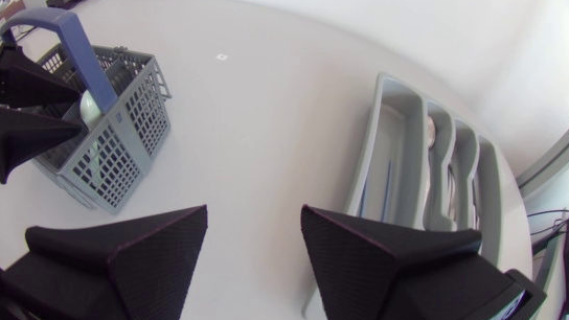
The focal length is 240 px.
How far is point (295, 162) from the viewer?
0.302m

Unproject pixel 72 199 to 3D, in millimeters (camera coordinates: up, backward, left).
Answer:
(-56, -214, 270)

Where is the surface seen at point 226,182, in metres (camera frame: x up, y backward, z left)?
(-0.027, -0.272, 0.067)

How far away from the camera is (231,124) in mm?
315

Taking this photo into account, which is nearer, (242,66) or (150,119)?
(150,119)

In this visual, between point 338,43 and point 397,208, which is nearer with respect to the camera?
point 397,208

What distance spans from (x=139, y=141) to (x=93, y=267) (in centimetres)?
22.0

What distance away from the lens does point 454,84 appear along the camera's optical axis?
1.678 feet

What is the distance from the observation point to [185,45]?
397 millimetres

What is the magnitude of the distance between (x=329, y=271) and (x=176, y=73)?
15.03 inches

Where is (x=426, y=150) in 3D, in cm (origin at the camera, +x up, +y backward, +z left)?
(1.1, -28.0, -19.2)

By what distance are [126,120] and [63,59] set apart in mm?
209

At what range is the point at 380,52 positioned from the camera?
1.638 feet

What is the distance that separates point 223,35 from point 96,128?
0.369 meters

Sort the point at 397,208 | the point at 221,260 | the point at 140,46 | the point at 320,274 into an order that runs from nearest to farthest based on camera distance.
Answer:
the point at 320,274 → the point at 221,260 → the point at 397,208 → the point at 140,46

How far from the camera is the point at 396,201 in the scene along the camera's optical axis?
29.2cm

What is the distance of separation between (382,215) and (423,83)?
370 mm

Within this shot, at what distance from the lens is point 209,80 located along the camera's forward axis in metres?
0.355

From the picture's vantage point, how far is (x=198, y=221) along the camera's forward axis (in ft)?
0.325

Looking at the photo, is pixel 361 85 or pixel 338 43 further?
pixel 338 43

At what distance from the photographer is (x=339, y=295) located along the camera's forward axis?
0.260ft

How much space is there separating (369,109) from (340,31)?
0.265m

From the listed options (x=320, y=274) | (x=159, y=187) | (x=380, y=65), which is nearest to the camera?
(x=320, y=274)
